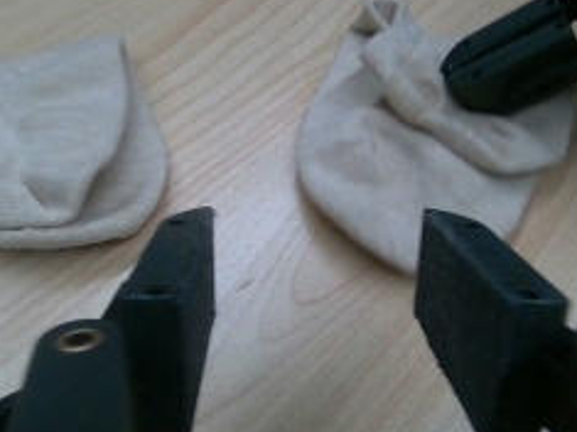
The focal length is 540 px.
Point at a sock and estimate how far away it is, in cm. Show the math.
Pixel: (401, 153)
Edge pixels: (317, 95), (526, 199)
Span in pixels = √((526 - 317)² + (199 - 95)²) = 233 px
Actual span ≈ 7.9 cm
Distance = focal length × actual span / span in pixels = 540 × 7.9 / 233 = 18.3 cm
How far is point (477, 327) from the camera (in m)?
0.080
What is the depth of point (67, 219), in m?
0.149
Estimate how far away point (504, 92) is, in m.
0.172
